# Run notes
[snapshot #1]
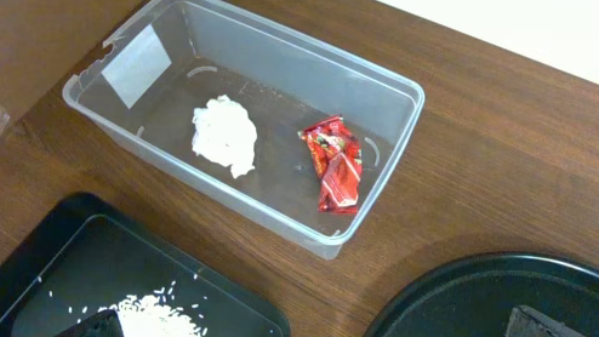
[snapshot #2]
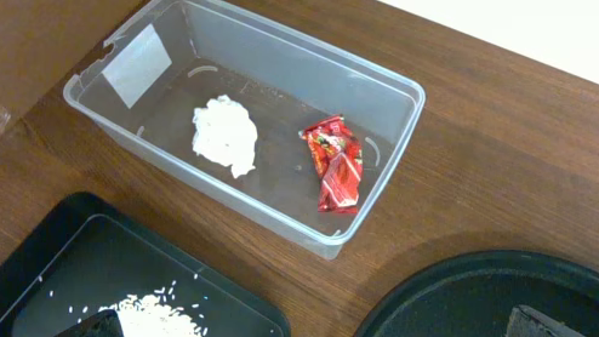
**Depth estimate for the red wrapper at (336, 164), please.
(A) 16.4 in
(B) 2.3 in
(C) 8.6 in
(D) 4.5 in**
(A)

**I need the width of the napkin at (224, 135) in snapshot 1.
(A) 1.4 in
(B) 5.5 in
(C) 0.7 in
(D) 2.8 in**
(D)

